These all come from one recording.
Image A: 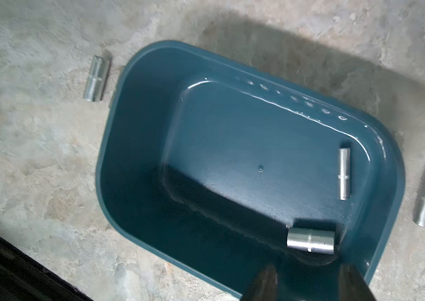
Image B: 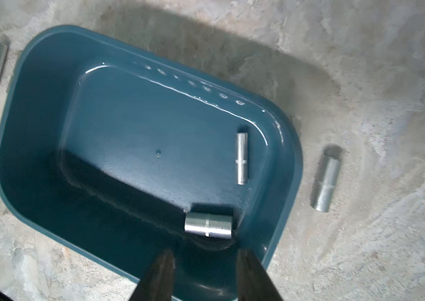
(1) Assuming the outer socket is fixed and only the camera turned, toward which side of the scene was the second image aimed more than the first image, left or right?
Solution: right
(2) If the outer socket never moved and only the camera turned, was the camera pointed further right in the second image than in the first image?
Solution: yes
